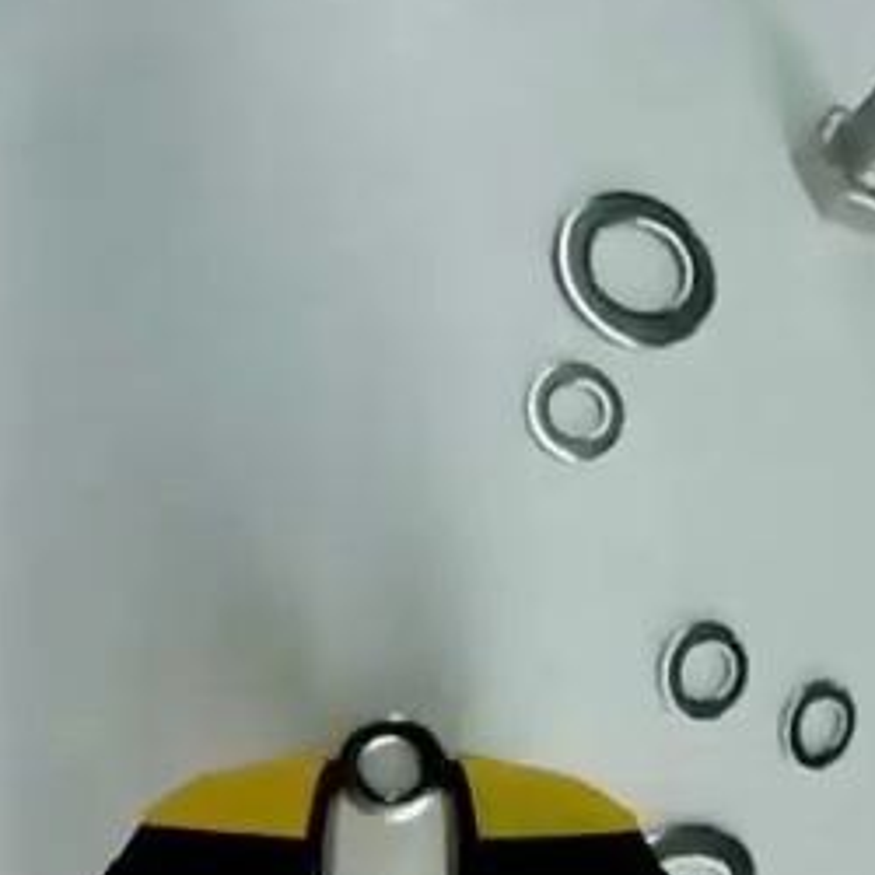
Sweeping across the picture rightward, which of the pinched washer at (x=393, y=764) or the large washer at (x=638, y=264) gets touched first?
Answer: the pinched washer
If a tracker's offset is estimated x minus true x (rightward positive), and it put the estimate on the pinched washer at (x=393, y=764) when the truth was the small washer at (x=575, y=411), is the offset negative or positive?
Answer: negative
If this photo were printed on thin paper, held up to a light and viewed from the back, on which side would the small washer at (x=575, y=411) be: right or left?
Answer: left
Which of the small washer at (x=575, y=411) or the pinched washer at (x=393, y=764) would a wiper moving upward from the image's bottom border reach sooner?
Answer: the pinched washer
